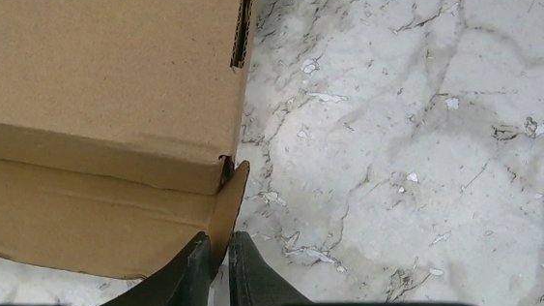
forward reach from the fingertips to the box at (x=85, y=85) (centimeters) = 2.5
lateral gap from the gripper to the box (centimeters) = left: 4.2
